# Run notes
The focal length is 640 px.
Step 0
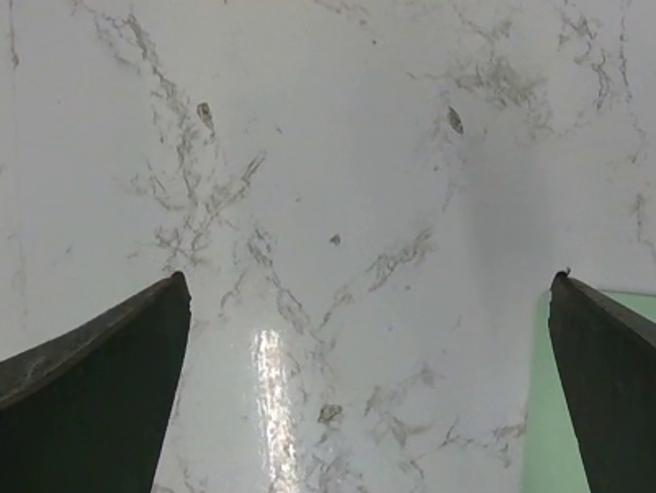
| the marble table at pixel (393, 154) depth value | 12.0 inches |
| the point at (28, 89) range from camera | 14.2 inches |
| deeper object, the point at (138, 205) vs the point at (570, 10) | the point at (138, 205) |
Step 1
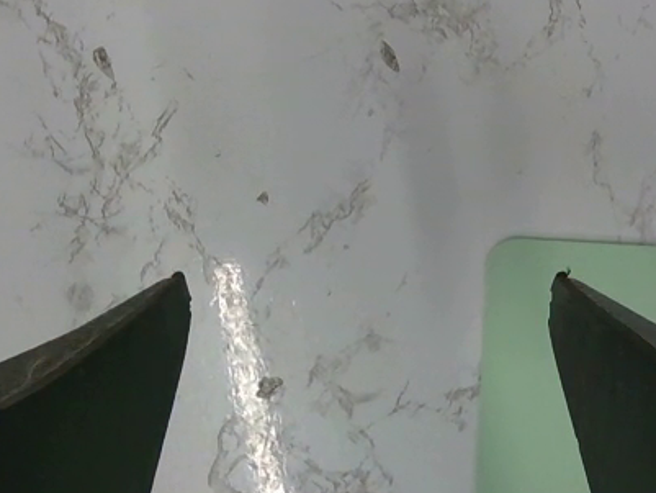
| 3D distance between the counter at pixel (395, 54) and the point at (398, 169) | 1.9 inches |
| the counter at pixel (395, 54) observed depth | 10.3 inches |
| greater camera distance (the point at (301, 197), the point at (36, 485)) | the point at (301, 197) |
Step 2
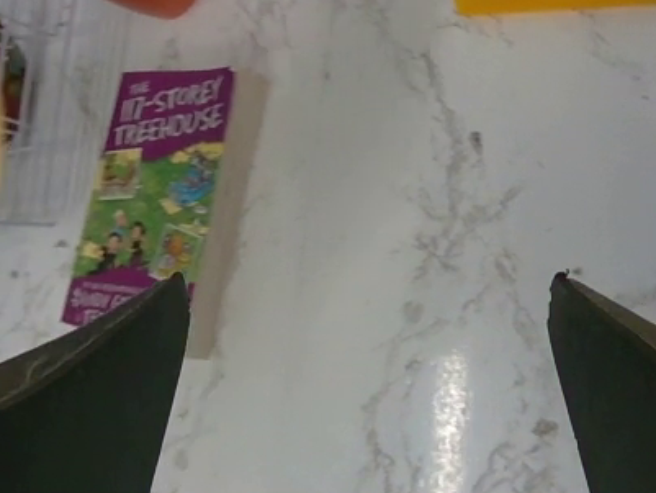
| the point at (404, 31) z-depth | 16.0 inches |
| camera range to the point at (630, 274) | 12.4 inches |
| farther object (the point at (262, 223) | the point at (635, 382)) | the point at (262, 223) |
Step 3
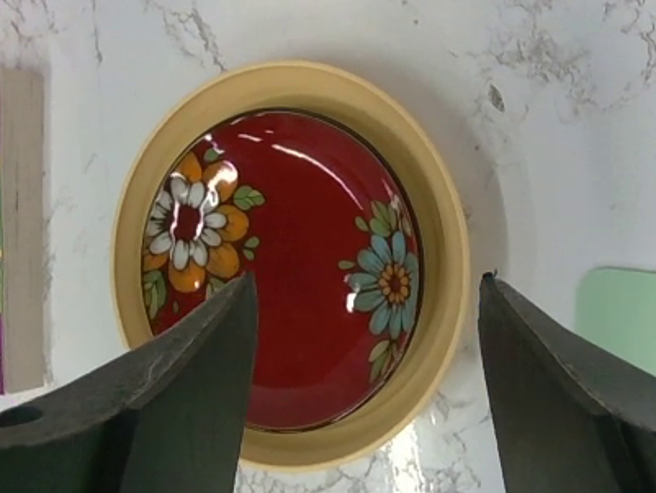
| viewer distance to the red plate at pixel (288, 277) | 12.9 inches |
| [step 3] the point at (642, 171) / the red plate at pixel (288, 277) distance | 6.8 inches |
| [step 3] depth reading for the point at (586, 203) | 10.9 inches |
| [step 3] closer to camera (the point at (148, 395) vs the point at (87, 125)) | the point at (148, 395) |
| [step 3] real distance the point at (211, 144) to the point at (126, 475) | 10.8 inches |
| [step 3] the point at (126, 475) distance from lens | 3.0 inches |
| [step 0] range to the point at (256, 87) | 12.8 inches |
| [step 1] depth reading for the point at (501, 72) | 10.0 inches |
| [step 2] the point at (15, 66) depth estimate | 23.1 inches |
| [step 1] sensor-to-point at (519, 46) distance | 9.9 inches |
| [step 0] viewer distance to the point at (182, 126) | 13.2 inches |
